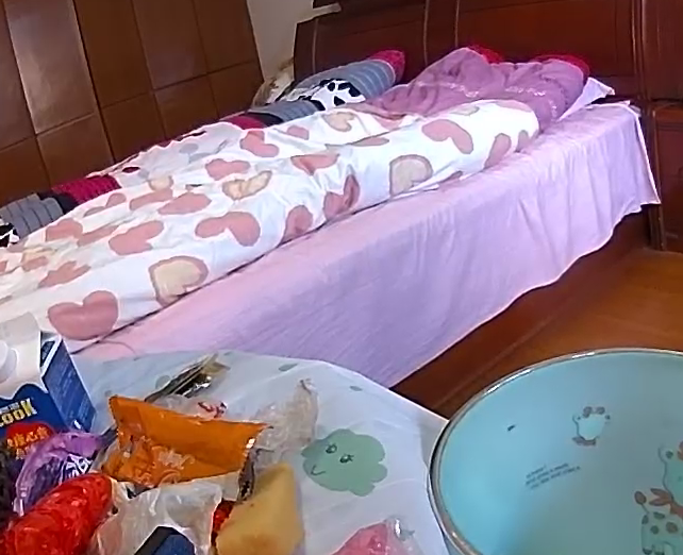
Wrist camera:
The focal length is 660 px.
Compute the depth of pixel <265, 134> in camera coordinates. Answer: 1.82 m
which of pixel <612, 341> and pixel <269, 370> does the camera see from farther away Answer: Pixel <612, 341>
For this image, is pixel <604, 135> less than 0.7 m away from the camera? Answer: No
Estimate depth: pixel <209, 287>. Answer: 1.17 m
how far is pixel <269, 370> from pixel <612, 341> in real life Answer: 1.25 m
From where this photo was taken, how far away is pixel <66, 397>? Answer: 0.48 m
